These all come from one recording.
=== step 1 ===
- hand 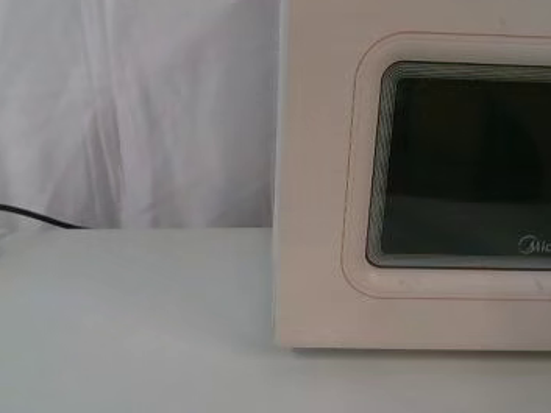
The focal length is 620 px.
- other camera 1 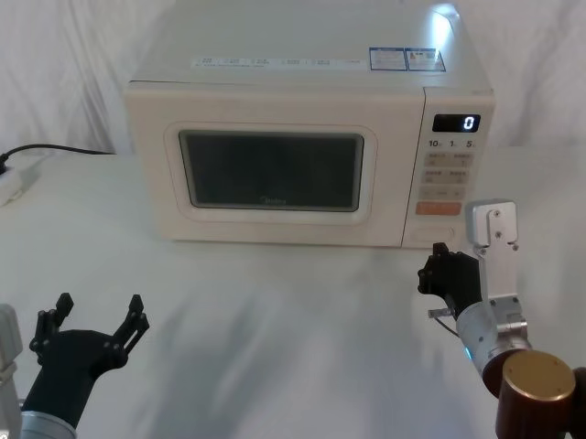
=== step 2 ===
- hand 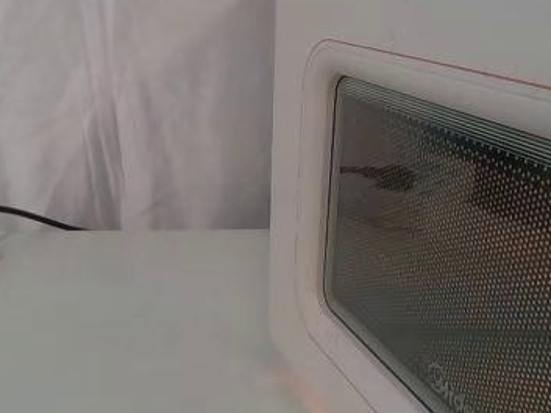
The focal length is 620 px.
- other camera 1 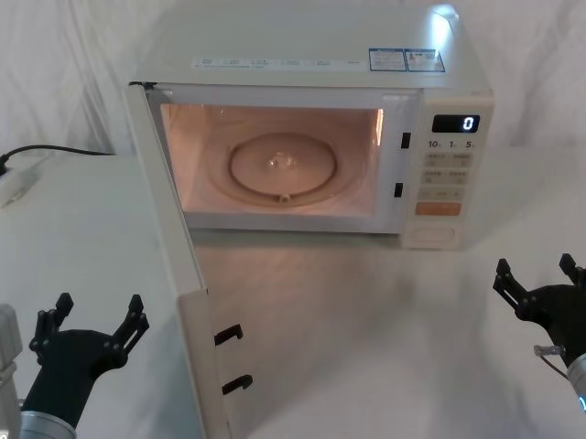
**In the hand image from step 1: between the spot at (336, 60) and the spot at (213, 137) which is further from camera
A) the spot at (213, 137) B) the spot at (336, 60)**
A)

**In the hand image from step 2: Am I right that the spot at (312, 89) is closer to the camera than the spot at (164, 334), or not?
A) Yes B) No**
A)

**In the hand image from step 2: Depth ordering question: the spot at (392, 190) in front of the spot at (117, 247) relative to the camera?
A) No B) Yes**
B)

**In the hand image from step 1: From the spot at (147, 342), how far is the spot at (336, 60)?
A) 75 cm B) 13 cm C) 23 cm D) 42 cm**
C)

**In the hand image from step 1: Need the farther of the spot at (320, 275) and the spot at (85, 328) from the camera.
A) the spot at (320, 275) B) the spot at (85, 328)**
B)

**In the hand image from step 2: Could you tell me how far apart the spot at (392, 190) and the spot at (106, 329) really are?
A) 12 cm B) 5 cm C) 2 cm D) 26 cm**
D)

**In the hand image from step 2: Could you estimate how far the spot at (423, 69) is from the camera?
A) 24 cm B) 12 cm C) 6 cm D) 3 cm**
A)

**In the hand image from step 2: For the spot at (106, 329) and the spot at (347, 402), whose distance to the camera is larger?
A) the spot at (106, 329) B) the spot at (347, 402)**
A)

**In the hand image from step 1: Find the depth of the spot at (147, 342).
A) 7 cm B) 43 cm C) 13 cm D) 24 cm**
B)

